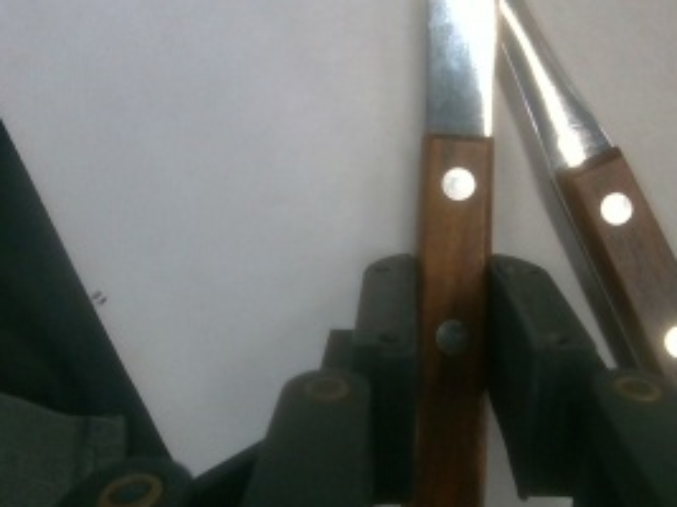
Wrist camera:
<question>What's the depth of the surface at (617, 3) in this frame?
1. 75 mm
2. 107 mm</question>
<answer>2</answer>
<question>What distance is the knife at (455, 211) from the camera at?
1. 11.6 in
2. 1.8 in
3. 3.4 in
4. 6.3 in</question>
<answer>3</answer>
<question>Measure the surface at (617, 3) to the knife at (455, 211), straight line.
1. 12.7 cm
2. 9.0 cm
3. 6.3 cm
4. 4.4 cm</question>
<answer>3</answer>
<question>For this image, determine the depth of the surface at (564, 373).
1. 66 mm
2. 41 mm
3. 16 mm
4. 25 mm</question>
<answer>1</answer>
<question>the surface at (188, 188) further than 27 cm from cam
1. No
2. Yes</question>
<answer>1</answer>
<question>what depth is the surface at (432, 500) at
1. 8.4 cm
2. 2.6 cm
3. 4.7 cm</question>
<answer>1</answer>
